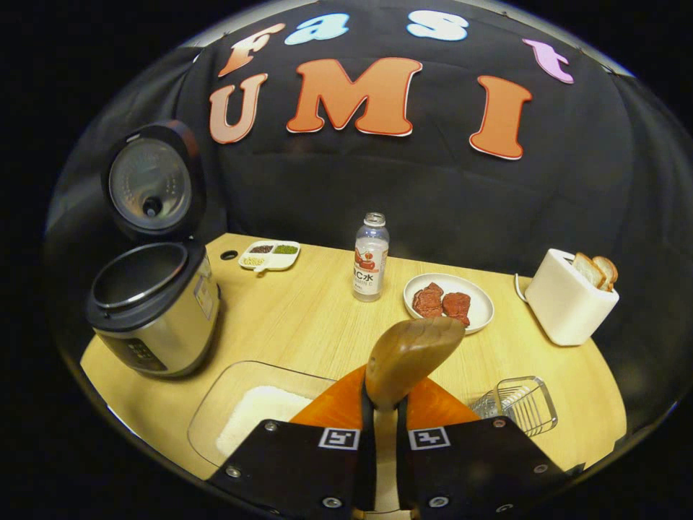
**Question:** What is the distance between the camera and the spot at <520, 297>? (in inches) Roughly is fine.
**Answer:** 18 inches

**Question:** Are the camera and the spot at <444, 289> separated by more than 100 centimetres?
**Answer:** Nope

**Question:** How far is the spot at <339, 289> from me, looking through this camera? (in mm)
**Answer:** 522 millimetres

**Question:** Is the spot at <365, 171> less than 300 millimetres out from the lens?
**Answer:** Nope

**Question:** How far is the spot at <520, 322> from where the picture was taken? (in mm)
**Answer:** 387 millimetres

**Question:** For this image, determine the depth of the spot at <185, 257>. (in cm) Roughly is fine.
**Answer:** 29 centimetres

